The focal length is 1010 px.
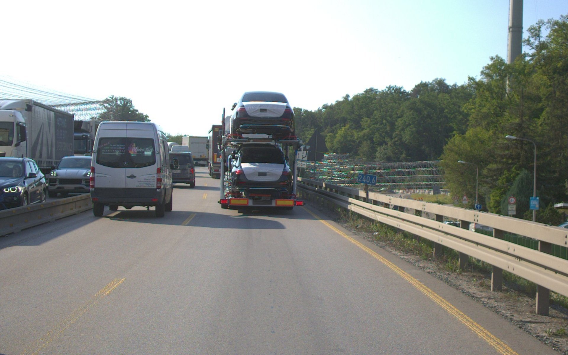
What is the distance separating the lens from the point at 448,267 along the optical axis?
1494 centimetres

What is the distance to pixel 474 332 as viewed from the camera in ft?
30.1

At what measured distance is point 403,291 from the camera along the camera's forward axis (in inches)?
472

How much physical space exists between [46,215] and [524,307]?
50.1ft

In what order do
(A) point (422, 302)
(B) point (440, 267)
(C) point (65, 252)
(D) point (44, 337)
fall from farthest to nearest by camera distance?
(C) point (65, 252) → (B) point (440, 267) → (A) point (422, 302) → (D) point (44, 337)

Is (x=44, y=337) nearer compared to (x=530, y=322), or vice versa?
(x=44, y=337)

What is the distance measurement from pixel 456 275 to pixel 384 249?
13.6ft

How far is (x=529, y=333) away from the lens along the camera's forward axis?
9.03 m

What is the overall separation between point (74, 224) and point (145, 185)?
305 cm

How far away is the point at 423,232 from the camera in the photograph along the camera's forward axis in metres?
16.7

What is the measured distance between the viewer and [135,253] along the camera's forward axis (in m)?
16.7

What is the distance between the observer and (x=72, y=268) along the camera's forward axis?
47.3ft

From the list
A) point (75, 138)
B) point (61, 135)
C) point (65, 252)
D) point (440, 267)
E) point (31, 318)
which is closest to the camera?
point (31, 318)

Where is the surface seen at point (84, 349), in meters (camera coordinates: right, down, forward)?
(-1.61, 1.42, 8.24)

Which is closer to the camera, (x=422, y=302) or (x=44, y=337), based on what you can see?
(x=44, y=337)

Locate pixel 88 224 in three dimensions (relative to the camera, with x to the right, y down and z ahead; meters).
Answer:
(-4.62, 1.20, 24.18)

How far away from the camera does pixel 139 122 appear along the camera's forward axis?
2681cm

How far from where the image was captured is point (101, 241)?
19.0m

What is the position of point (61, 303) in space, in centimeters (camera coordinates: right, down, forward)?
(-235, 138, 1081)

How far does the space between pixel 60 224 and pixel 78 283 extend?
461 inches

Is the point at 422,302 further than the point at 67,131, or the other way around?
the point at 67,131

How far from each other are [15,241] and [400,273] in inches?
325

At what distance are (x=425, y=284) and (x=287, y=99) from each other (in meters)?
18.1
